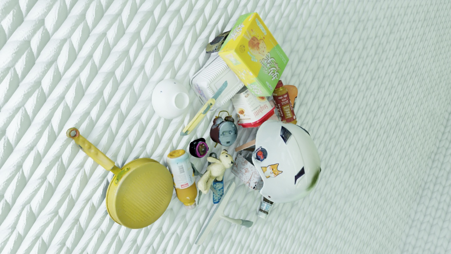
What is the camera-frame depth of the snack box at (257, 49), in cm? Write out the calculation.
Edges: (231, 28), (277, 82)
Actual span parallel to the image plane ~ 21.7 cm
Span in pixels = sqrt((277 - 231)**2 + (82 - 28)**2) = 71 px
Focal length ~ 320 px
Distance = focal length * actual span / span in pixels = 320 * 21.7 / 71 = 97.8 cm
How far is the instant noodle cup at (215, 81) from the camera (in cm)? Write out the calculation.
Edges: (199, 100), (233, 71)
Actual span parallel to the image plane ~ 13.7 cm
Span in pixels = sqrt((233 - 199)**2 + (100 - 71)**2) = 45 px
Distance = focal length * actual span / span in pixels = 320 * 13.7 / 45 = 97.4 cm
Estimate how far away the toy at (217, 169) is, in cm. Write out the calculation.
Edges: (227, 150), (199, 190)
Actual span parallel to the image plane ~ 15.2 cm
Span in pixels = sqrt((227 - 199)**2 + (190 - 150)**2) = 49 px
Distance = focal length * actual span / span in pixels = 320 * 15.2 / 49 = 99.3 cm
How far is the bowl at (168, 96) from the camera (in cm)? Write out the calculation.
Edges: (170, 78), (170, 119)
Actual span parallel to the image plane ~ 11.6 cm
Span in pixels = 119 - 78 = 41 px
Distance = focal length * actual span / span in pixels = 320 * 11.6 / 41 = 90.5 cm
